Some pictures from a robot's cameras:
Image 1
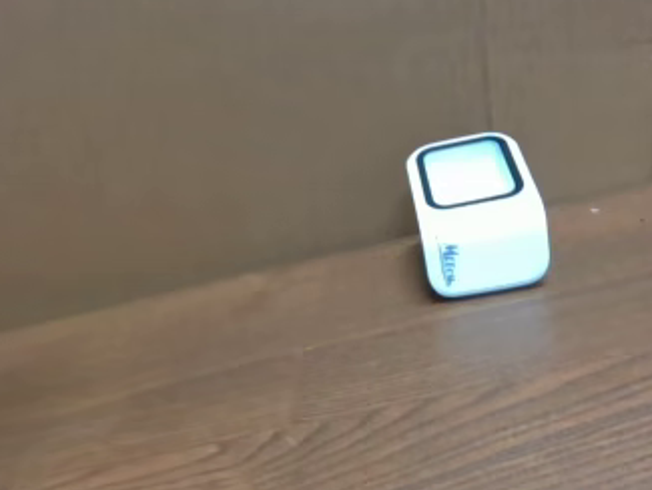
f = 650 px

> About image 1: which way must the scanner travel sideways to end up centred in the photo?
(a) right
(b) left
b
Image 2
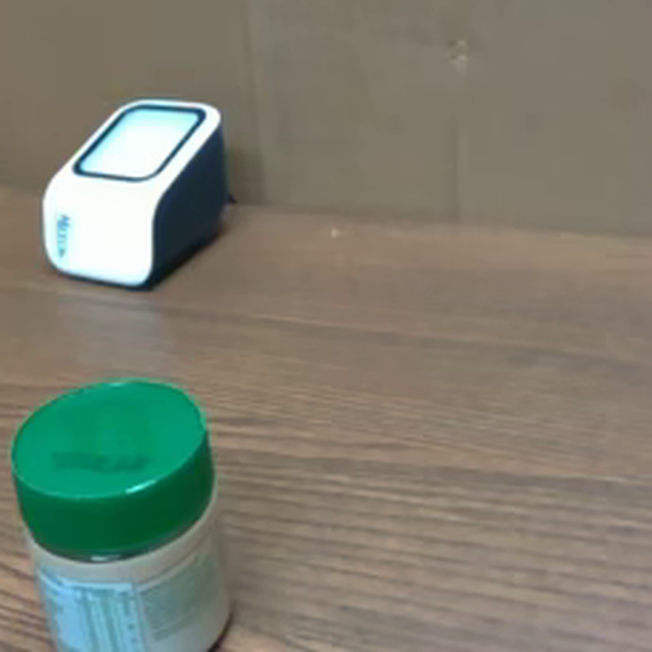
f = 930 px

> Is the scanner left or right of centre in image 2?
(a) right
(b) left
b
